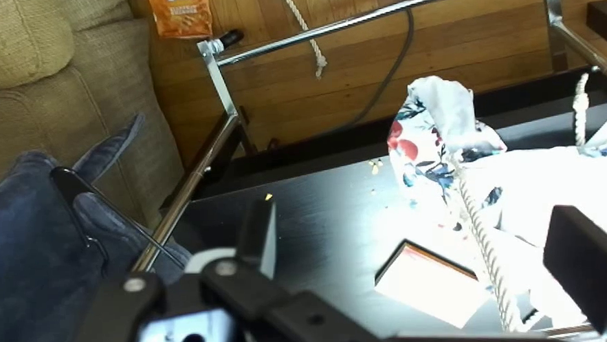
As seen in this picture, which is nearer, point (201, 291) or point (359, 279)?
point (201, 291)

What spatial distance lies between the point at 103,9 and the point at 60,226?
1.712 feet

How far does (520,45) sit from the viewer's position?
3.583ft

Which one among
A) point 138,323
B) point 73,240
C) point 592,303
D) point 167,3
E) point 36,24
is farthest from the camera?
point 167,3

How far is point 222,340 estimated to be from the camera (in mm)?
115

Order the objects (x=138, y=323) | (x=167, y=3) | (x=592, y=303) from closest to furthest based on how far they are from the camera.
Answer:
(x=138, y=323) → (x=592, y=303) → (x=167, y=3)

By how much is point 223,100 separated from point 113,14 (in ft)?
0.920

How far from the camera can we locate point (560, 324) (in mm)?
802

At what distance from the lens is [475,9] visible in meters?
1.071

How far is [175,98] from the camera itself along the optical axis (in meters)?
1.234

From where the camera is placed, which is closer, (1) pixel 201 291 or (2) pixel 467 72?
(1) pixel 201 291

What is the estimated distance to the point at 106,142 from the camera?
90.3 cm

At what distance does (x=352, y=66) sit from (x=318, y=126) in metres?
0.177

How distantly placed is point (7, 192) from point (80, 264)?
0.123m

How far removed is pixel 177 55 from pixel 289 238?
0.550m

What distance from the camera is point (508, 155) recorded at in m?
0.719

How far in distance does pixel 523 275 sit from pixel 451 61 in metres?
0.538

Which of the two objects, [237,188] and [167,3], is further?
[167,3]

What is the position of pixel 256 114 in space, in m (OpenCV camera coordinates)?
(-0.118, -0.141, 1.255)

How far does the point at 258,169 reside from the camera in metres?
0.923

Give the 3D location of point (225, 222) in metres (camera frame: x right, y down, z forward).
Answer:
(-0.140, 0.093, 0.914)

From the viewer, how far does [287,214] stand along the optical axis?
2.892 feet

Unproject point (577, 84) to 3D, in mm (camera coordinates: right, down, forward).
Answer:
(422, -133, 768)
